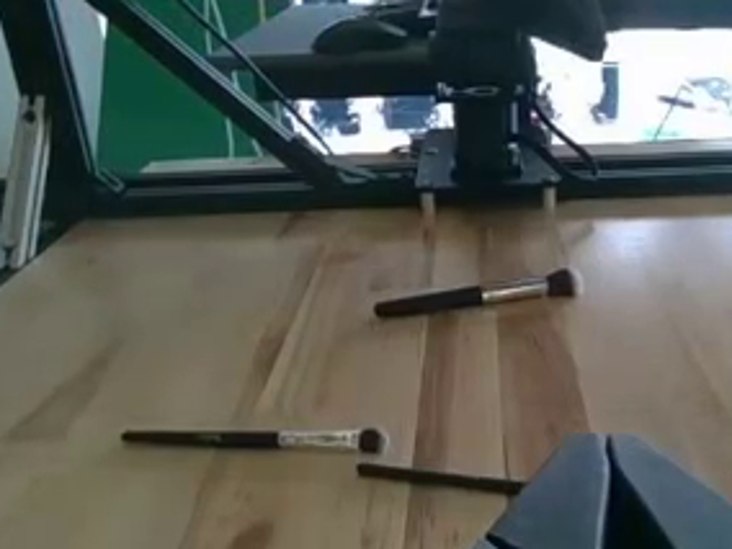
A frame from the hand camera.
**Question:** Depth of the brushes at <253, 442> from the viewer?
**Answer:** 43.2 cm

